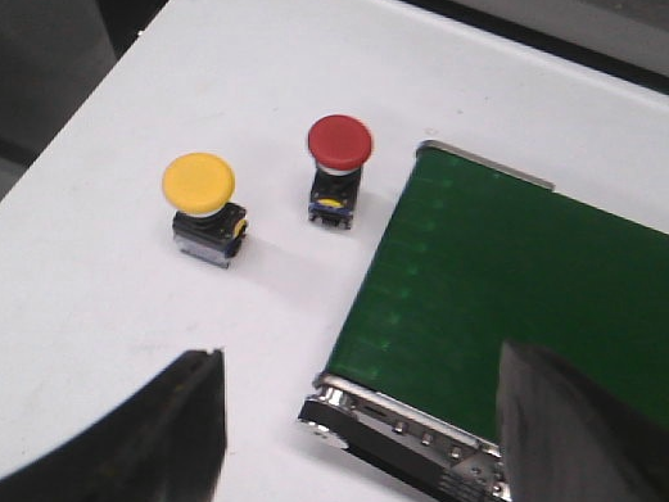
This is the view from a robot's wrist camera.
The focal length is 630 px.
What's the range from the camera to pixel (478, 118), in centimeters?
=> It's roughly 46.5 centimeters from the lens.
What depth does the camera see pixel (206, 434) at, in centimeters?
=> Its depth is about 10.6 centimeters.
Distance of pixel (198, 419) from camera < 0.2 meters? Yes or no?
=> yes
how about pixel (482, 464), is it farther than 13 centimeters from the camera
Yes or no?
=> yes
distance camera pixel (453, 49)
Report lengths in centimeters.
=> Approximately 49.7 centimeters.
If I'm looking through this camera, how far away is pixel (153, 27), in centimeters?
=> Roughly 49.5 centimeters from the viewpoint.
